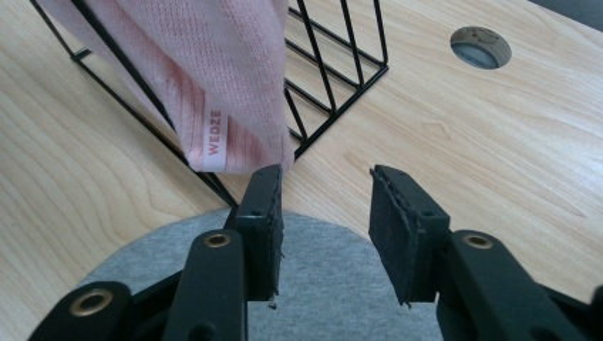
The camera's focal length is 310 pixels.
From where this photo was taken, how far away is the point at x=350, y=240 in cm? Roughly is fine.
18 cm
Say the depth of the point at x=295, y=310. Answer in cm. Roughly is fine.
16 cm
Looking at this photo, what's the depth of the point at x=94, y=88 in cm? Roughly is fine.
23 cm
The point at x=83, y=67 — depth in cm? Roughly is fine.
24 cm
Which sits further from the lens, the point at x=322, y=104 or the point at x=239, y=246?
the point at x=322, y=104
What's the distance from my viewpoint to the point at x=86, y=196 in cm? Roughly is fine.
19 cm
